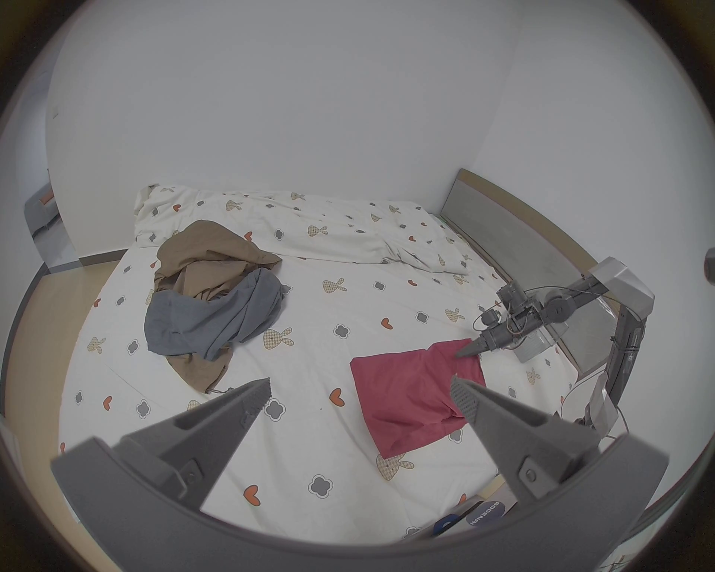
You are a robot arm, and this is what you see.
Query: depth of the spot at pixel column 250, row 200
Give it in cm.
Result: Around 81 centimeters.
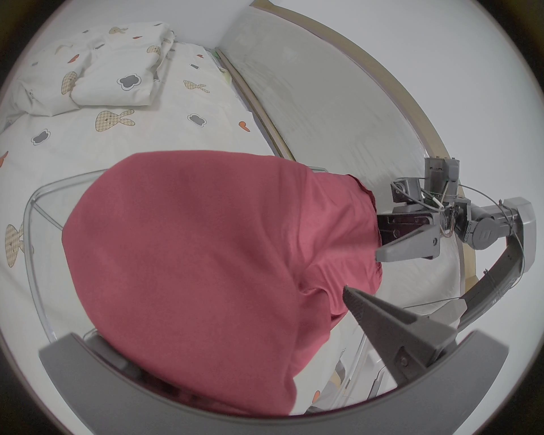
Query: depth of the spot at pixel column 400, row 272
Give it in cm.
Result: Around 29 centimeters.
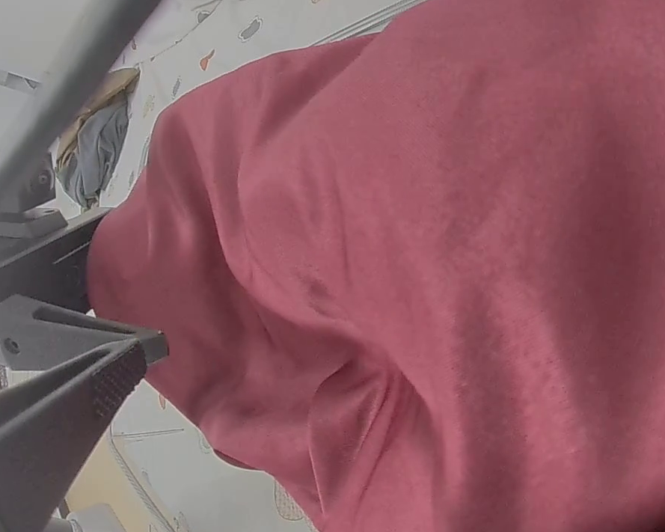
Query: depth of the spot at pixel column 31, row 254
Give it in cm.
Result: Around 15 centimeters.
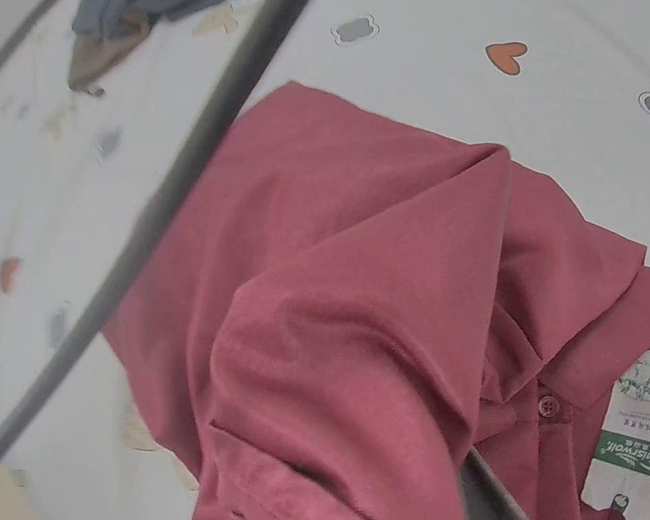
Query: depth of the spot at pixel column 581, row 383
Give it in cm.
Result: Around 13 centimeters.
